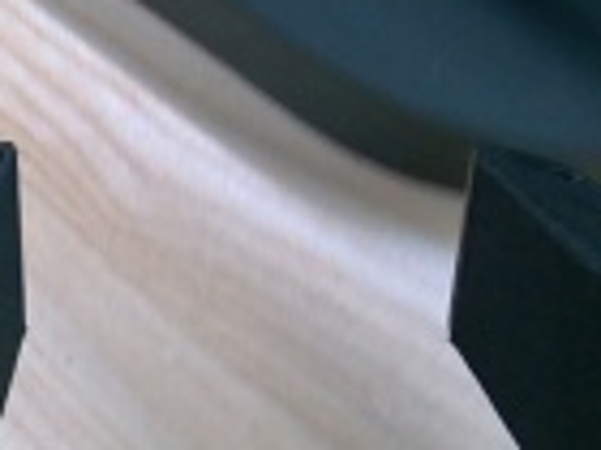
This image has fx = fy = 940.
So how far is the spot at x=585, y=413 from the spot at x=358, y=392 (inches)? Around 3.7 in, point to point.
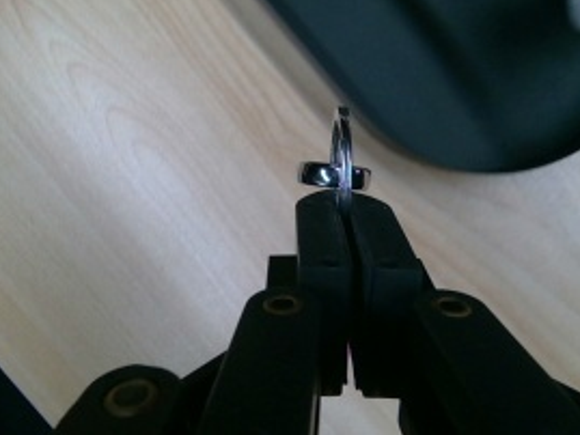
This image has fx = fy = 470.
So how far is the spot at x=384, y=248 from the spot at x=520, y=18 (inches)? Around 7.5 in, point to point.
